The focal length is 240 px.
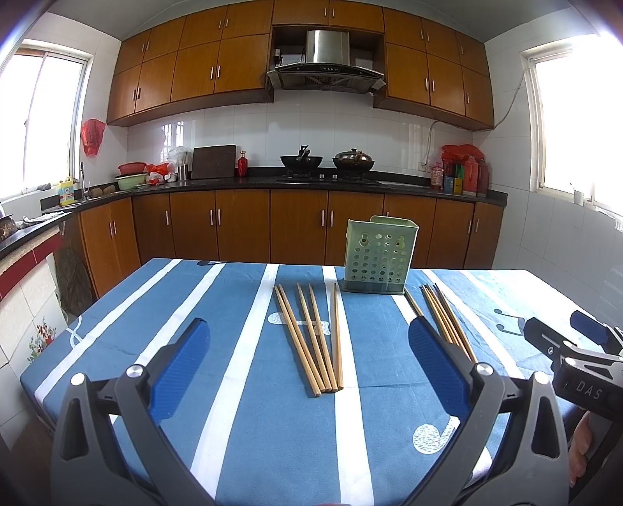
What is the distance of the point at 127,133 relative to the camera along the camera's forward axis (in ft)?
5.62

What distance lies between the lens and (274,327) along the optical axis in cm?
34.2

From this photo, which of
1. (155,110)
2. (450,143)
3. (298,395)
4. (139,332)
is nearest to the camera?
(298,395)

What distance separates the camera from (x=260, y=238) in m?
1.57

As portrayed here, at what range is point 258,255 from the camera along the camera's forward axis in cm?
160.8

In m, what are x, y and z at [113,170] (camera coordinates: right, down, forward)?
(-1.947, -0.822, 1.648)

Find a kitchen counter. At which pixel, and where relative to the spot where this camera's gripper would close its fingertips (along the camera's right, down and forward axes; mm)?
(312, 183), offset (7, -479, 1333)

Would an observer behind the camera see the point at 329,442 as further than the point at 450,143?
No

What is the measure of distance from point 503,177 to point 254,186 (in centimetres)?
201.0

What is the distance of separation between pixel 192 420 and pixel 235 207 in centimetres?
144.2

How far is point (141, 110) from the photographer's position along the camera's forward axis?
1358mm

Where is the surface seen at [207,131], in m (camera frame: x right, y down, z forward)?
(-0.928, -1.095, 1.798)

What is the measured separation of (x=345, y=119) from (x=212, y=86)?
1.13 metres

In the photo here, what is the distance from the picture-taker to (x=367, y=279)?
0.45 meters

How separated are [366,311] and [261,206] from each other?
1.24 metres

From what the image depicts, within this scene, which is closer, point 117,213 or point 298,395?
point 298,395

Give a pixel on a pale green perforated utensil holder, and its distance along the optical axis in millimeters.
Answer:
(378, 255), 425 millimeters

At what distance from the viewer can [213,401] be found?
0.675 ft

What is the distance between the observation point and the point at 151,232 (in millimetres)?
1530
